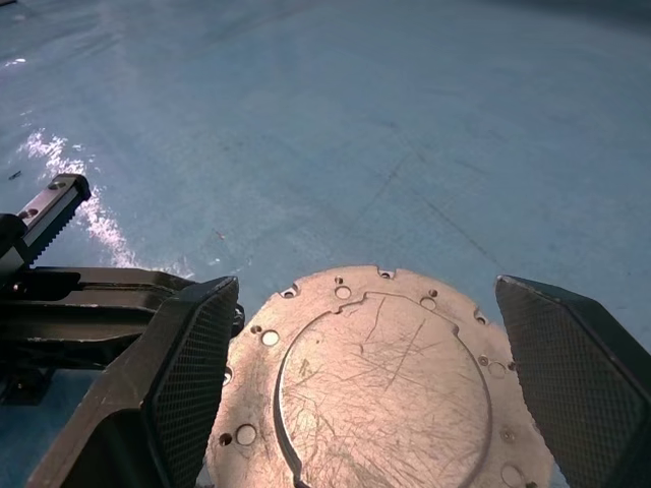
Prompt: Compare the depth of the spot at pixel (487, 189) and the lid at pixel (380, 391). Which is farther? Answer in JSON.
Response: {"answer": "spot at pixel (487, 189)"}

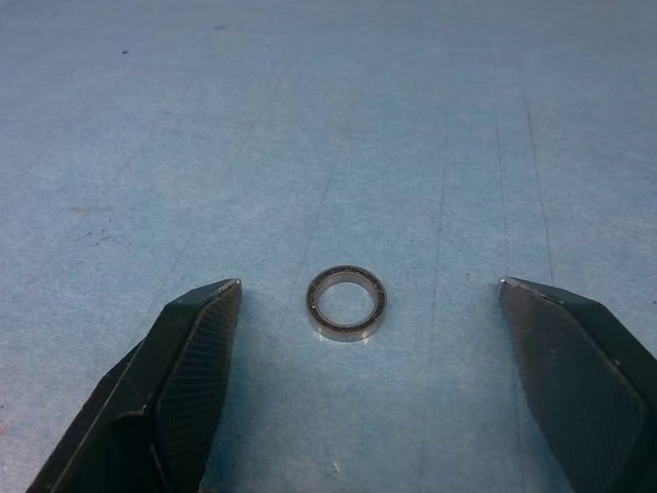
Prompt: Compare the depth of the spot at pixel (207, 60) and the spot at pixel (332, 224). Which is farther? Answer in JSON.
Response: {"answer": "spot at pixel (207, 60)"}

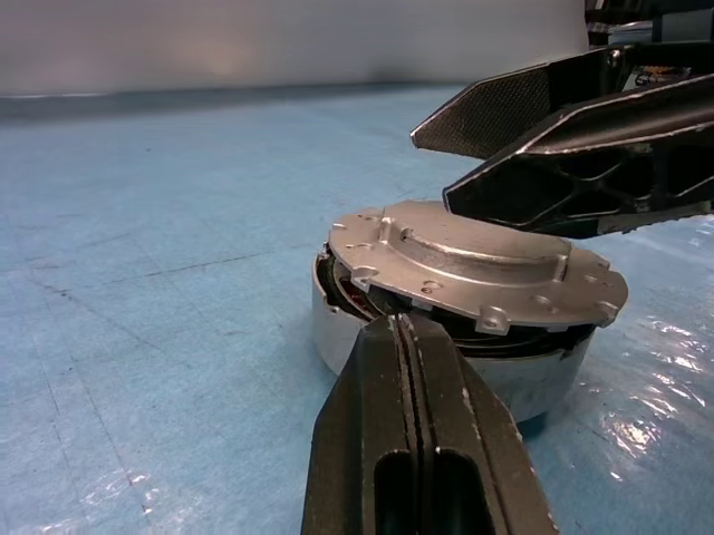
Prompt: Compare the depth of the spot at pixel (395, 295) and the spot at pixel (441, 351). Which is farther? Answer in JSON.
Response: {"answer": "spot at pixel (395, 295)"}

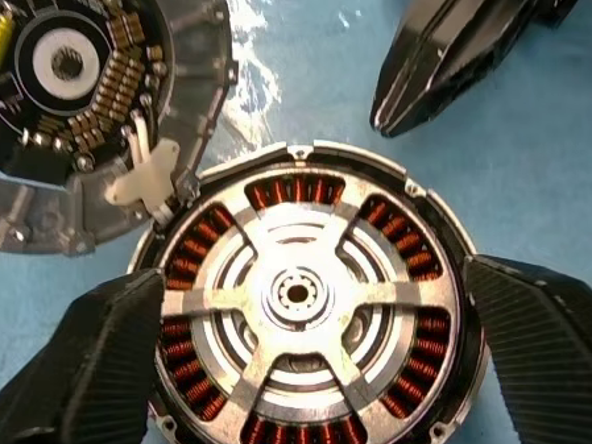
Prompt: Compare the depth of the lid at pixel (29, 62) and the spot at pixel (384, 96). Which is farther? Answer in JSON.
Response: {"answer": "spot at pixel (384, 96)"}

